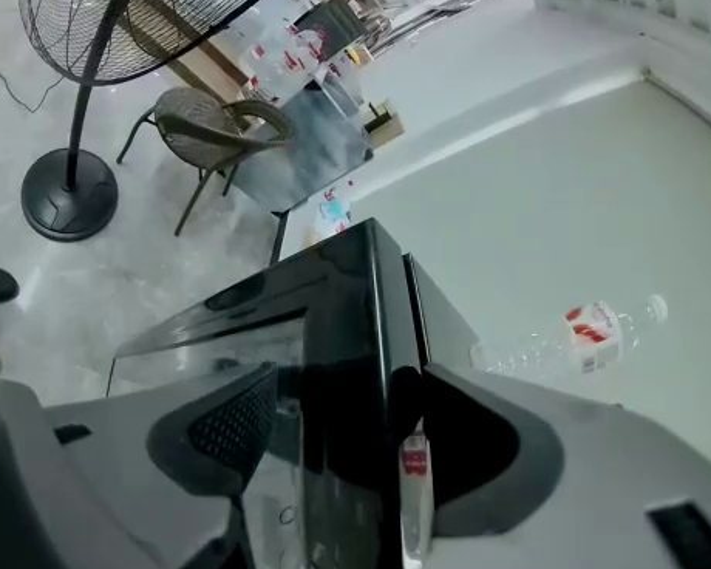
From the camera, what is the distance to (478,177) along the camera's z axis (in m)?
1.00

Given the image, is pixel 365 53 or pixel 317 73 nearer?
pixel 317 73

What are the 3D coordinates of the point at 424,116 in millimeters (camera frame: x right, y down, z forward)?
(396, -930, 1087)

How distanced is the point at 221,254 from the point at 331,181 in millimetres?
758

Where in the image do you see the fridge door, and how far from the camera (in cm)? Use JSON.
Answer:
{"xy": [331, 331], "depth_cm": 11.9}

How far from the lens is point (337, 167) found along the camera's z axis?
4.054ft

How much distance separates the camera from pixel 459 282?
89.5 centimetres

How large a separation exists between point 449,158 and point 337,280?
135.5cm

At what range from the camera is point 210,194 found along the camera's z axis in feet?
3.63

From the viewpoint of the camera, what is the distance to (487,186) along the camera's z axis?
0.95 m

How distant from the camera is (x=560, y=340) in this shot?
8.31 inches

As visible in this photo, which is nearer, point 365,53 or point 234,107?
point 234,107

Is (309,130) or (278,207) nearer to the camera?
(309,130)

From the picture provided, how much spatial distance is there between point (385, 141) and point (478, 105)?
1.756 ft

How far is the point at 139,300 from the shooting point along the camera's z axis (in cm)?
70.7

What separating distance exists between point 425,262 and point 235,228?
1.04 meters

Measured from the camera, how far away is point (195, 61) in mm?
994

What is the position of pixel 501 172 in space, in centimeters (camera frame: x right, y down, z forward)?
(70.2, -51.5, 93.0)
